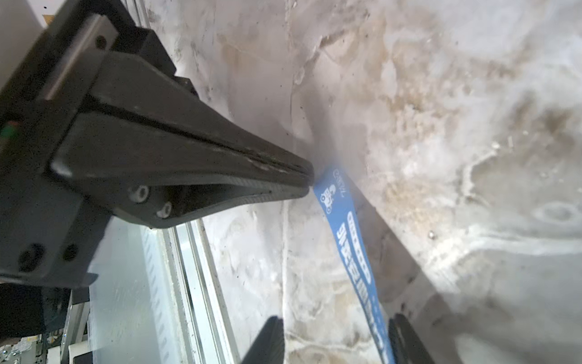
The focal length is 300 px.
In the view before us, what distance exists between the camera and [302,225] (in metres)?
0.145

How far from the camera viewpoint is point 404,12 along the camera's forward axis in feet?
0.324

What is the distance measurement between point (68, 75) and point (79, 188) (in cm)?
3.3

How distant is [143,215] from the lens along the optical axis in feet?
0.430

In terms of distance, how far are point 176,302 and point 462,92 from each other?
262mm

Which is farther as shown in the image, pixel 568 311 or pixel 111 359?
pixel 111 359

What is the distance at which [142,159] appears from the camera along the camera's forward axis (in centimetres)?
10.0

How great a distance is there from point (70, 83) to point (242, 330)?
0.145m

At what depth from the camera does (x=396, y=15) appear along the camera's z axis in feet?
0.332

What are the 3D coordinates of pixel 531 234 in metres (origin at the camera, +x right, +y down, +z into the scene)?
(0.062, 0.013, 0.070)

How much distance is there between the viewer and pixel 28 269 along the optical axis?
0.329 ft

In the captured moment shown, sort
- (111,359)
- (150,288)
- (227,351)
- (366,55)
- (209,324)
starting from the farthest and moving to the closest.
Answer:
(111,359) > (150,288) > (209,324) > (227,351) > (366,55)

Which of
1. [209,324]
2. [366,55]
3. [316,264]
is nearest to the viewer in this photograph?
[366,55]

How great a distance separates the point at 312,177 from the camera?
0.129m

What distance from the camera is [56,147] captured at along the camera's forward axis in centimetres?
9.6

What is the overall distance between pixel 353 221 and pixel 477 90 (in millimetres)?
60

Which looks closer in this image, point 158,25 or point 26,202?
point 26,202

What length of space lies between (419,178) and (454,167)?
1.2 centimetres

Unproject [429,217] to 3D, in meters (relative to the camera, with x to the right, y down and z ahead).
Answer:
(0.045, 0.011, 0.092)

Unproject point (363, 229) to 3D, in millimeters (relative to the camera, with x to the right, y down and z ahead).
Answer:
(29, 17, 115)

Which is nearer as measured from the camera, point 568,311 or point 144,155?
point 568,311

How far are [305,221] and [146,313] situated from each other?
267 millimetres

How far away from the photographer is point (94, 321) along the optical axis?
1.933 feet
